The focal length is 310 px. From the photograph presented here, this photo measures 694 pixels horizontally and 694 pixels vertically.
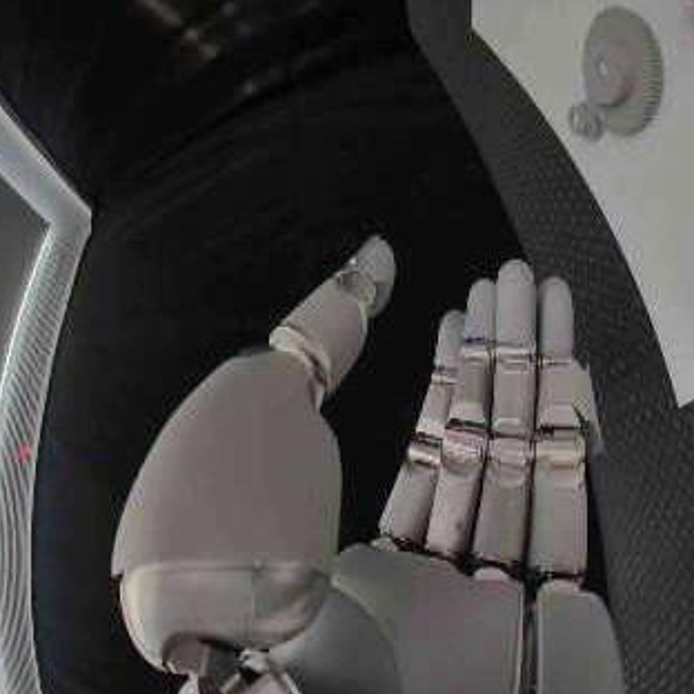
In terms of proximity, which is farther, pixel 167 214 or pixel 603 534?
pixel 167 214

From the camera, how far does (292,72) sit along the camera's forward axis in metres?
0.850

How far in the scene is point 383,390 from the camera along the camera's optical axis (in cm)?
53.8

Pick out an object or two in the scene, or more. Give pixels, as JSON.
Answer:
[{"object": "gear", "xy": [623, 63]}]

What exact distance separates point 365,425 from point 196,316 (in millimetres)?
474

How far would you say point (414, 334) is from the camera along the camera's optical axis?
549 millimetres

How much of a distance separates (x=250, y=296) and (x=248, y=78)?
63.9cm

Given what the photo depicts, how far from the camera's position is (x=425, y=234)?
2.016 ft

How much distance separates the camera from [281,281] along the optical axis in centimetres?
67.9

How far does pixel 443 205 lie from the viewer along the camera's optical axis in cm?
62.5

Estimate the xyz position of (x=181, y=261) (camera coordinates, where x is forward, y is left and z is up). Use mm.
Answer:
(770, 459, 195)

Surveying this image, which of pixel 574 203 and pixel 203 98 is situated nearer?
pixel 574 203

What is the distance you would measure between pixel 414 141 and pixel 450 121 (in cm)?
11.5

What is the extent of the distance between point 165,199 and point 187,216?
0.513 ft

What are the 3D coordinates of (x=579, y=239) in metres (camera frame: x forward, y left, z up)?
(0.195, -0.183, 0.073)

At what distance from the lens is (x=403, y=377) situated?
1.742 ft

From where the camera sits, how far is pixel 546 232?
0.243 meters

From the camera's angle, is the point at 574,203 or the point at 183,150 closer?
the point at 574,203
